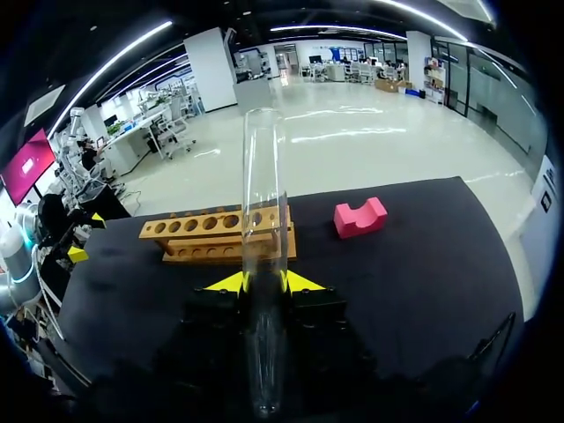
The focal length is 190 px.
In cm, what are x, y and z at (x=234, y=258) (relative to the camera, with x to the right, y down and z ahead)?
(-5.6, 8.3, 27.9)

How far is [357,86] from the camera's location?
4600mm

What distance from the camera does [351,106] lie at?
10.236ft

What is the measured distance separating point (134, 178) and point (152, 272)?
3098mm

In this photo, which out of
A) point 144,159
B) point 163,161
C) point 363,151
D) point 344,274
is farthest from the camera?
point 144,159

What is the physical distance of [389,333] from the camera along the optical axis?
157mm

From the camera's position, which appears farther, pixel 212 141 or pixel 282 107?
pixel 282 107

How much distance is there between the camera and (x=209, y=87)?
4.088 metres

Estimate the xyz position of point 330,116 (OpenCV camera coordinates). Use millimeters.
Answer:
(1026, -1514, 2809)

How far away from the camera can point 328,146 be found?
81.89 inches

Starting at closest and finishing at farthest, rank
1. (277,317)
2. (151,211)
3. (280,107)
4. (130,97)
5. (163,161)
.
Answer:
(277,317)
(151,211)
(163,161)
(280,107)
(130,97)

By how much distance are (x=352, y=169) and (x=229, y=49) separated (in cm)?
475.7

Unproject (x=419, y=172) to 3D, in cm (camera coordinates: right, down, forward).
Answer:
(157.9, -35.1, 148.3)

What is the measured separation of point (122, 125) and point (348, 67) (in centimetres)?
711.8

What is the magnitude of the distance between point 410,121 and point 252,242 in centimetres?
382.7

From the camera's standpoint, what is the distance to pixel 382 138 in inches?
81.48

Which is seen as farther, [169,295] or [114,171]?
[114,171]

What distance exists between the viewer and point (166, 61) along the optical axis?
3.937 metres

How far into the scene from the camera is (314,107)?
3277 millimetres

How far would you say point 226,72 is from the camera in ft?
12.733

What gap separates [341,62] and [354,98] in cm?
339.1

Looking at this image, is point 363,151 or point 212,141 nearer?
point 363,151
